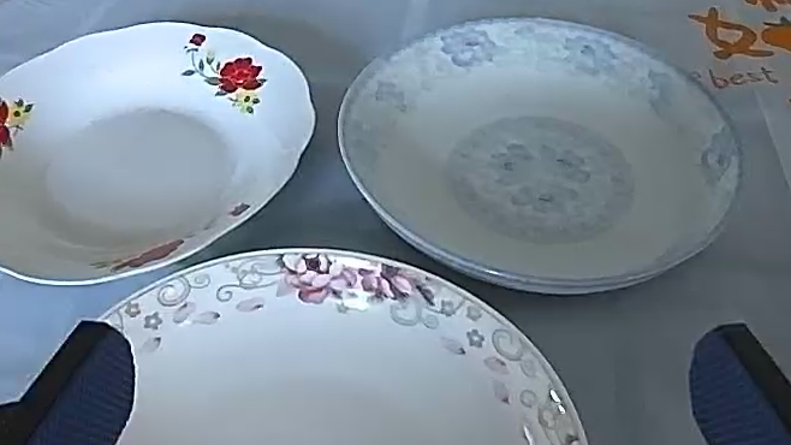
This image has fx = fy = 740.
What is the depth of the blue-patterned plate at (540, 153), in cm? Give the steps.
Actual size ≈ 17.1 cm
Opposite edges: (345, 97), (728, 209)
Size in the image = √((728 − 345)² + (209 − 97)²) = 399 px
Distance from the camera = focal length × actual size / size in the image = 740 × 17.1 / 399 = 31.7 cm
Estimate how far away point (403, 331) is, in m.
0.25
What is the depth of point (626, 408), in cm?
23.3
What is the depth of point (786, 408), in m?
0.08
